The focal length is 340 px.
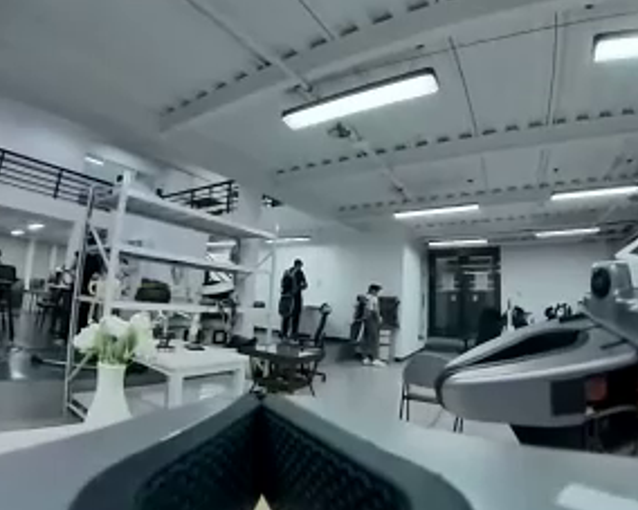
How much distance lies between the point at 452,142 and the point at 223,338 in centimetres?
319.2

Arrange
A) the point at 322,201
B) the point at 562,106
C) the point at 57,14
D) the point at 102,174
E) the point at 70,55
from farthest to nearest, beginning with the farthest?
the point at 322,201 → the point at 102,174 → the point at 562,106 → the point at 70,55 → the point at 57,14

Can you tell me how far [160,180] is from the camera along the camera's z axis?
4.001 m

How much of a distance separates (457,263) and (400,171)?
1.817m

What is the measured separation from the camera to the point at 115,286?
2119 mm

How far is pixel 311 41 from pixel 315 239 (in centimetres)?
312.2

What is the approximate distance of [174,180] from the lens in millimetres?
4107

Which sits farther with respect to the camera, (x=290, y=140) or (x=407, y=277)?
(x=407, y=277)

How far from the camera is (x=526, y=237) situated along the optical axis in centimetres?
484.4

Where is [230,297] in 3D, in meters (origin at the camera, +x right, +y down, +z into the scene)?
(-0.853, 0.424, 3.192)

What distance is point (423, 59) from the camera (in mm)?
2325

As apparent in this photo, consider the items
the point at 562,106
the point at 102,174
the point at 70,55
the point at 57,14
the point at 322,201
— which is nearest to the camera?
the point at 57,14

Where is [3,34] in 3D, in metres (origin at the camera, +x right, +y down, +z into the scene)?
(-2.303, -1.659, 1.537)

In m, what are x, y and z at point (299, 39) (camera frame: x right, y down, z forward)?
(-0.091, -1.524, 2.126)

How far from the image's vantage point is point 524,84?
100.31 inches

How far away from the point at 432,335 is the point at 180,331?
383.0cm

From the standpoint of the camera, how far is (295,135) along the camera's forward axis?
11.502ft

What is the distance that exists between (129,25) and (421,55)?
2.130 meters

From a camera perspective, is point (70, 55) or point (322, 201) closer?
point (70, 55)

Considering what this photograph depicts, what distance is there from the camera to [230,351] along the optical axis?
226.3 centimetres

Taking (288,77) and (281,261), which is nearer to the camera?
(288,77)

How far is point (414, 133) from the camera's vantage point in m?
3.485

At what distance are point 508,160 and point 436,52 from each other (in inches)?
85.57
